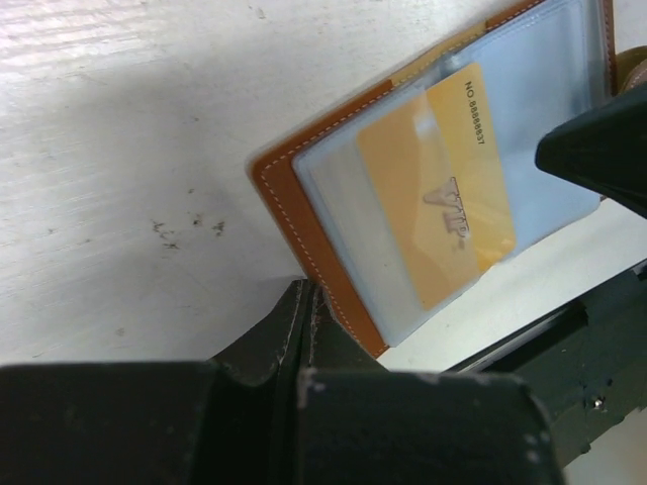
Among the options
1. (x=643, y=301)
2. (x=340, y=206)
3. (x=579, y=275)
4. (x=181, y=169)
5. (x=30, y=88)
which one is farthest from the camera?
(x=643, y=301)

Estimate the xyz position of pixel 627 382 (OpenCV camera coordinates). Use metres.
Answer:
(0.239, 0.106, 0.307)

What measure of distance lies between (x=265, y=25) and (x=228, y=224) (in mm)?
61

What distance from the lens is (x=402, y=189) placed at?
0.486 feet

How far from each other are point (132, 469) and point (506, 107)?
0.170m

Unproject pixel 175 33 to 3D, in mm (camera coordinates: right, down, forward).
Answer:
(-40, -58, 107)

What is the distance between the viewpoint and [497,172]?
0.537 ft

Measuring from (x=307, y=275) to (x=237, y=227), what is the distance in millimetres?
33

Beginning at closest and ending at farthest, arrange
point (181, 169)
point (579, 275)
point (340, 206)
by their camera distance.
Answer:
point (181, 169) < point (340, 206) < point (579, 275)

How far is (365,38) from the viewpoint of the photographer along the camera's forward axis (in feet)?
0.429

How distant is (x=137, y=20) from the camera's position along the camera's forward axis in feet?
0.337

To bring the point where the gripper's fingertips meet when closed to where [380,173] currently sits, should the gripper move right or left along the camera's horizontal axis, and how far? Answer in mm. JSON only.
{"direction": "right", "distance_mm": 26}

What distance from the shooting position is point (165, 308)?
131mm

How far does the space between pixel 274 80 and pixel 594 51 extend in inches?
5.44

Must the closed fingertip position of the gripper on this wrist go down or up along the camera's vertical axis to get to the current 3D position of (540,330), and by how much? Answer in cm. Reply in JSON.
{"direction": "down", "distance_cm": 3.5}

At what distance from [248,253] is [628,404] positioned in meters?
0.354

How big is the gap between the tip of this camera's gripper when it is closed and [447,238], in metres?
0.062

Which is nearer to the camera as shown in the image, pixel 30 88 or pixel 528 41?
pixel 30 88

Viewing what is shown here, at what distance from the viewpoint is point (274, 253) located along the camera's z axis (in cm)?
14.2

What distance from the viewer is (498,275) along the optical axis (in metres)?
0.201

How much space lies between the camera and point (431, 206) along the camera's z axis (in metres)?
0.155

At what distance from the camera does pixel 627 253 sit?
25.0cm

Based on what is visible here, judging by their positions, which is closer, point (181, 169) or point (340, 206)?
point (181, 169)

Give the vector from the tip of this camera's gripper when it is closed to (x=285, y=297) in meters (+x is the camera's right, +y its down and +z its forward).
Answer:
(-0.006, -0.001, -0.024)

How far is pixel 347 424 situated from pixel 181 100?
108 millimetres

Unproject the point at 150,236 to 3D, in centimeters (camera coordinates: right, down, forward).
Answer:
(-5.3, -0.3, 12.2)

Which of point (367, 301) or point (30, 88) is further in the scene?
point (367, 301)
